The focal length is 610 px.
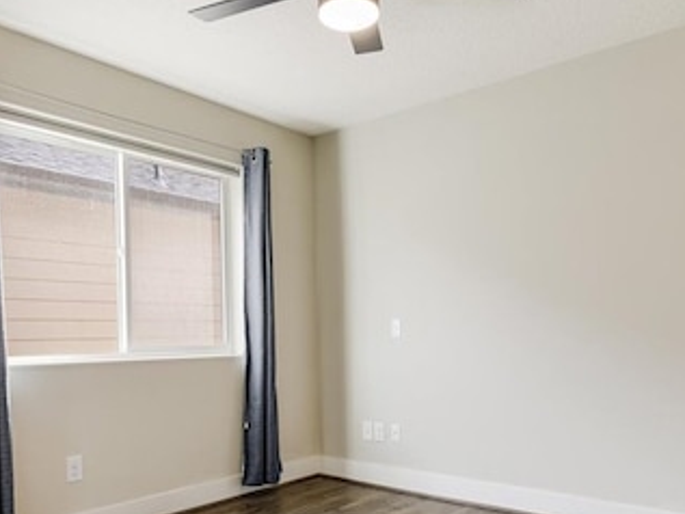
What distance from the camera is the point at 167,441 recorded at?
3472mm

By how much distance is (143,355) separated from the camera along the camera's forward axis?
3.46 meters

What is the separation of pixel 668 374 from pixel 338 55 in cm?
235

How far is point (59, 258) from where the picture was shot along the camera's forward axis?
3167 mm

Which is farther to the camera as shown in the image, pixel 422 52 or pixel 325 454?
pixel 325 454

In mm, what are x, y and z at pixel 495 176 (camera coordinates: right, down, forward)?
(917, -466, 3706)

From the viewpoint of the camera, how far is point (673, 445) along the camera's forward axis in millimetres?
2910

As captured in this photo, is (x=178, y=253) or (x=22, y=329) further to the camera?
(x=178, y=253)

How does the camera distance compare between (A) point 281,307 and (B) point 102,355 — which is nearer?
(B) point 102,355

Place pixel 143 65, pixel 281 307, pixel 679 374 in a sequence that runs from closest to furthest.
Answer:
pixel 679 374, pixel 143 65, pixel 281 307

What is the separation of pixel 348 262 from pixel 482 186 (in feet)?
3.70

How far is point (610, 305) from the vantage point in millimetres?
3186

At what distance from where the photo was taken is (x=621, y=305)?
3.15 meters

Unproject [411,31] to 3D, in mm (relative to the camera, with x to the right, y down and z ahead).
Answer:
(337, -1081, 3102)

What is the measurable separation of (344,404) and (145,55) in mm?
2562

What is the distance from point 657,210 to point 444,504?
6.69ft

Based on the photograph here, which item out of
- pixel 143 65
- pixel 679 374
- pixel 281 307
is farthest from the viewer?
pixel 281 307

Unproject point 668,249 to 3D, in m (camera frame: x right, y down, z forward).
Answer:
(1.63, -0.02, 3.05)

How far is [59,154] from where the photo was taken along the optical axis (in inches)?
129

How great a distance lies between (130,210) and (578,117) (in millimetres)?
2549

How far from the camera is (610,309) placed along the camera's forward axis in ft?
10.4

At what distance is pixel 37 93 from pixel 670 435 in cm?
357

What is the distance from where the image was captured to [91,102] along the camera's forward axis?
11.0 feet
